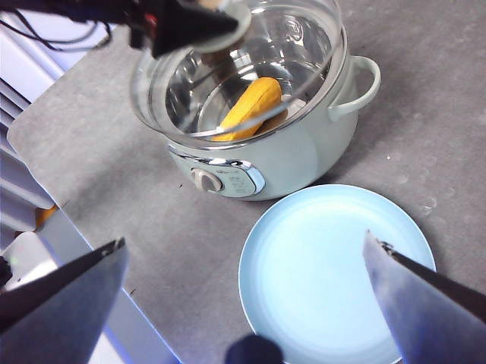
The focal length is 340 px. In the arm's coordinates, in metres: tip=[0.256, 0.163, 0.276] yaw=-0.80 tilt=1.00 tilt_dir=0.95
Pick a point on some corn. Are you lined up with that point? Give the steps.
Corn: pixel (249, 108)
Spot straight below the gripper: (317, 350)
Gap right in the picture ~ -0.046 m
Gap up in the picture ~ 0.260 m
Picture right, in the arm's axes = (cos(yaw), sin(yaw)) = (cos(-0.80), sin(-0.80)) = (0.697, -0.717)
Picture up, in the arm's axes = (-sin(yaw), cos(yaw)) = (0.717, 0.697)
Move = gap right * picture right + gap up * picture up = -0.046 * (0.697, -0.717) + 0.260 * (0.717, 0.697) = (0.154, 0.214) m
Goal = tip + move = (0.256, 0.163) + (0.154, 0.214) = (0.410, 0.377) m
Length of the move = sqrt(0.154**2 + 0.214**2) = 0.264 m
Lined up (within 0.02 m)? 0.264 >= 0.02, so no
